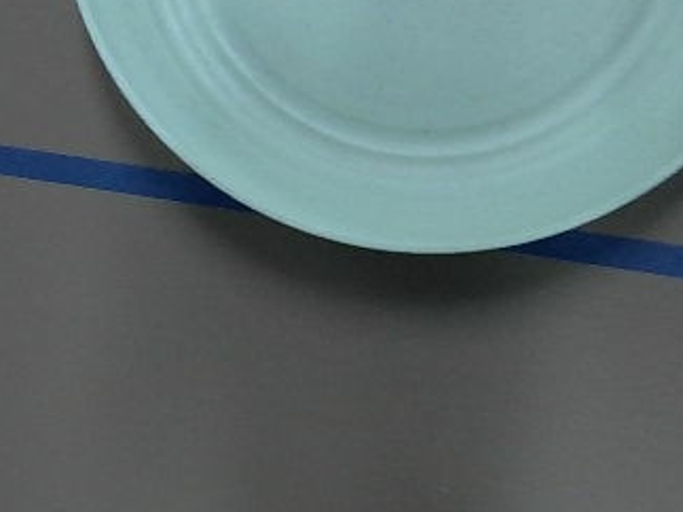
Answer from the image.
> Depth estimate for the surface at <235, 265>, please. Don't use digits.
thirteen inches
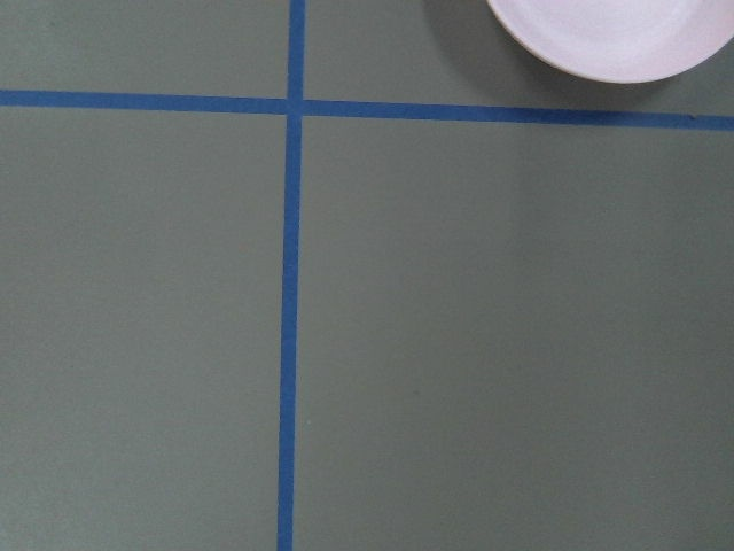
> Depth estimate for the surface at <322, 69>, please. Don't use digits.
fourteen inches
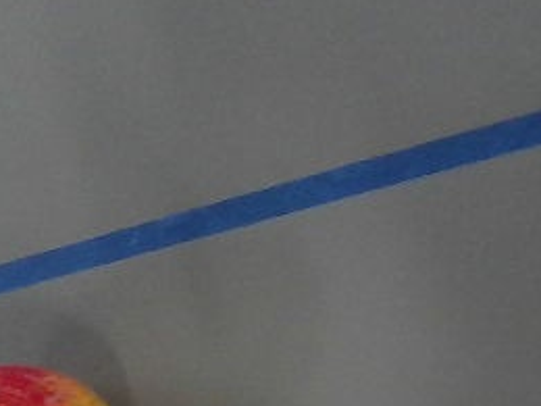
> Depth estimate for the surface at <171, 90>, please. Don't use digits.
thirteen inches
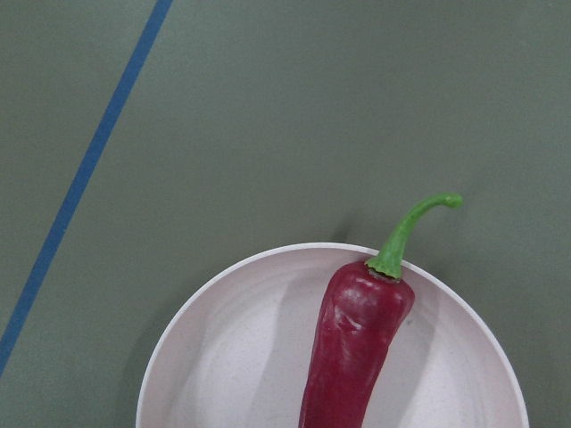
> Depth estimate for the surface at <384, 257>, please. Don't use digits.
eight inches
